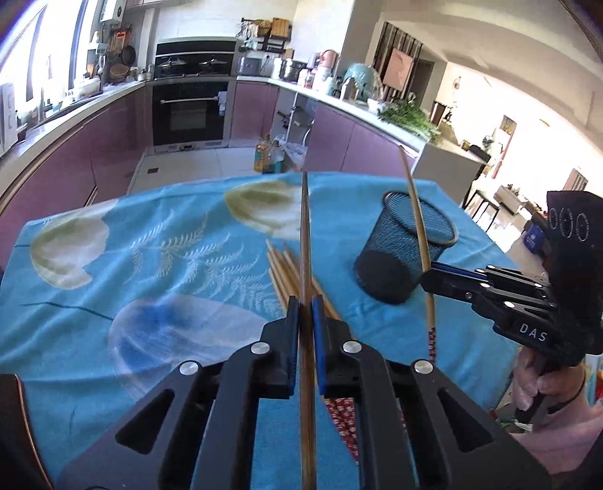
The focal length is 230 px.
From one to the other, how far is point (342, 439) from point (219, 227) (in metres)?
0.267

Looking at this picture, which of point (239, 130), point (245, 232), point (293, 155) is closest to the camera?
point (245, 232)

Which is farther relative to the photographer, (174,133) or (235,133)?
(235,133)

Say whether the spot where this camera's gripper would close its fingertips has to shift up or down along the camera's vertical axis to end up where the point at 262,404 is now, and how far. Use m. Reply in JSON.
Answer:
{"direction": "down", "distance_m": 0.090}

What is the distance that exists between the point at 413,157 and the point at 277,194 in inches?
26.18

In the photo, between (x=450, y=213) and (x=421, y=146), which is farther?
(x=421, y=146)

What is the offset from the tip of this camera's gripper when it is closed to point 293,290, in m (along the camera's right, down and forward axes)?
(-0.011, 0.013, 0.105)

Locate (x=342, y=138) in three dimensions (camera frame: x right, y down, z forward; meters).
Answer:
(0.208, -0.566, 1.147)

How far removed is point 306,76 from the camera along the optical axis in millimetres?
1606

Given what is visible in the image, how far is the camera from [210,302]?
0.203 meters

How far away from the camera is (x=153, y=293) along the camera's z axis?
0.190 meters

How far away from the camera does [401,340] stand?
21.5 centimetres

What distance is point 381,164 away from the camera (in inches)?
36.39

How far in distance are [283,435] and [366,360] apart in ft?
0.405

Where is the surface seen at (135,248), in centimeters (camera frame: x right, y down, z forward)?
(-19.5, 0.6, 21.7)

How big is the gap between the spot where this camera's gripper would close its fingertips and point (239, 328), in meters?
0.095

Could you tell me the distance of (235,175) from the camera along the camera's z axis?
188.8cm

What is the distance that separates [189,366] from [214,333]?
0.126 metres

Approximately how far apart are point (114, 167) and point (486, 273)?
5.494ft

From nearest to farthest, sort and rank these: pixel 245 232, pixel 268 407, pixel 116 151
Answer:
pixel 268 407 < pixel 245 232 < pixel 116 151

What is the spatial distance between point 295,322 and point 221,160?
2.269 meters

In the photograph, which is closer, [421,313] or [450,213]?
[421,313]

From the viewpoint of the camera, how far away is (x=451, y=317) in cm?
24.8

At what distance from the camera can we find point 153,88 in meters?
1.461

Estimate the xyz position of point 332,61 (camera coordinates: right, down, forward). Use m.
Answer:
(0.225, -1.455, 1.427)

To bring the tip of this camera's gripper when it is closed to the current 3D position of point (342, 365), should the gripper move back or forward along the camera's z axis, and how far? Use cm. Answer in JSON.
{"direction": "back", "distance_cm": 5.4}

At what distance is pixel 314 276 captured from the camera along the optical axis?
25.9 cm
